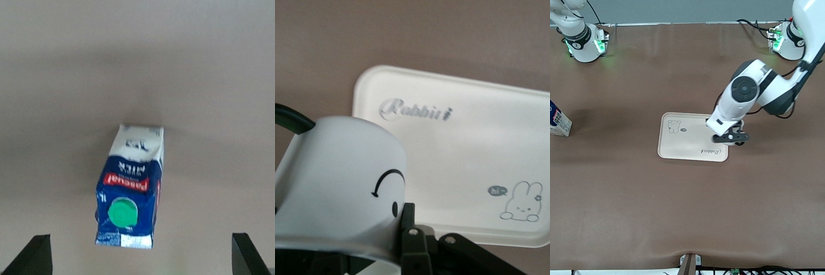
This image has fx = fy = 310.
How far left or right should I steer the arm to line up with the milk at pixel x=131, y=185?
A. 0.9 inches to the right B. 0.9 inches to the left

B. 0.9 inches to the left

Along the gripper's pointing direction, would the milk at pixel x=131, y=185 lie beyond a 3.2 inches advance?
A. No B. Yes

B. Yes

